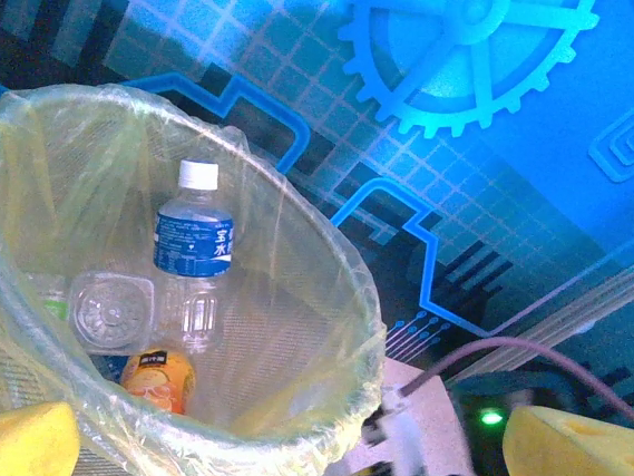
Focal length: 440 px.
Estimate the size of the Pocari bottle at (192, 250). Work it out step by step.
Real span: about 15.5 cm
Edges: (183, 348), (201, 163)
Apparent span = sqrt((201 - 183)^2 + (348 - 163)^2) = 186 px
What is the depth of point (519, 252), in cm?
70.8
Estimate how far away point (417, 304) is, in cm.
76.8
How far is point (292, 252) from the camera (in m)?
0.379
